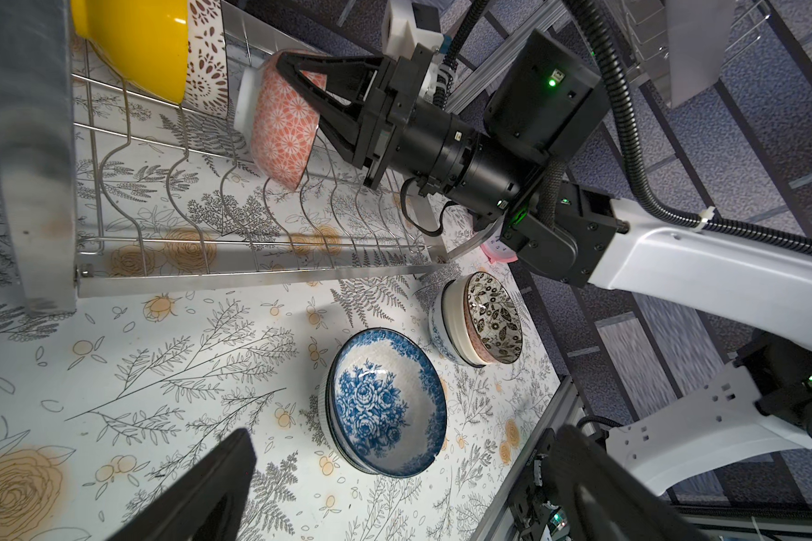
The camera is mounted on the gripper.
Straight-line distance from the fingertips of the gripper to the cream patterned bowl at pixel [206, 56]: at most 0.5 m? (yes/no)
yes
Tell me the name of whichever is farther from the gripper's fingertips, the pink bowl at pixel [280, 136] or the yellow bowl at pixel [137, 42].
the yellow bowl
